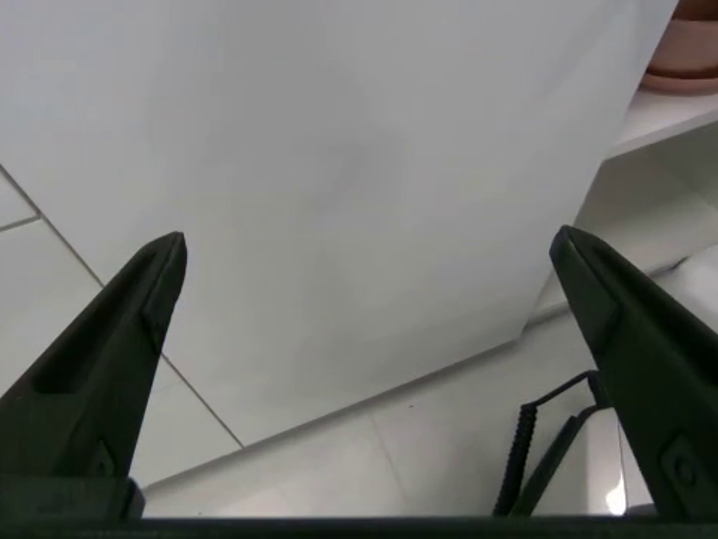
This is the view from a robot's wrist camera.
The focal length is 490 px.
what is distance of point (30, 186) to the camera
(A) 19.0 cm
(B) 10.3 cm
(A) 19.0 cm
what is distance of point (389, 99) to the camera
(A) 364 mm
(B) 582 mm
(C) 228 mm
(C) 228 mm
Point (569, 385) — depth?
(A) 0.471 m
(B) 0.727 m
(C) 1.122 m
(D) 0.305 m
(B) 0.727 m
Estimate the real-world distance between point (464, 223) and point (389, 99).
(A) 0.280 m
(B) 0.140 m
(B) 0.140 m
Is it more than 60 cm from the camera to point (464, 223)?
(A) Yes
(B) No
(B) No
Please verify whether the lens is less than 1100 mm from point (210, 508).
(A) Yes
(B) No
(A) Yes
